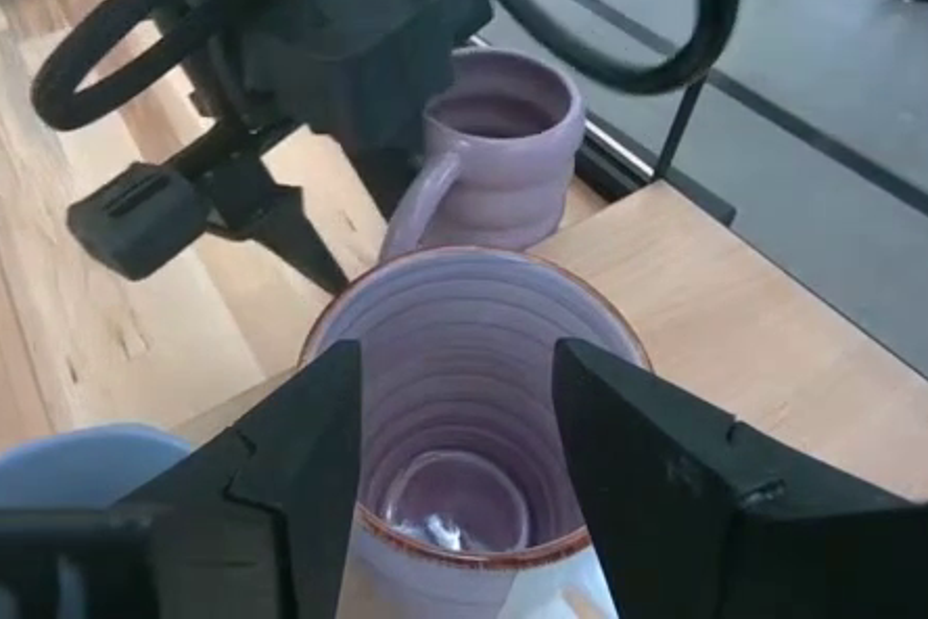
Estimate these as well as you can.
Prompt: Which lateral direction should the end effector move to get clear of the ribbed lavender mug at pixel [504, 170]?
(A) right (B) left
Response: B

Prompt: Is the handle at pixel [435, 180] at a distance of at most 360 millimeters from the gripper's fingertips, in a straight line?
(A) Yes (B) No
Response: A

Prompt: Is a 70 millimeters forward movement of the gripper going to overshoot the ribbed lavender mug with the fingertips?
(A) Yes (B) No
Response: B

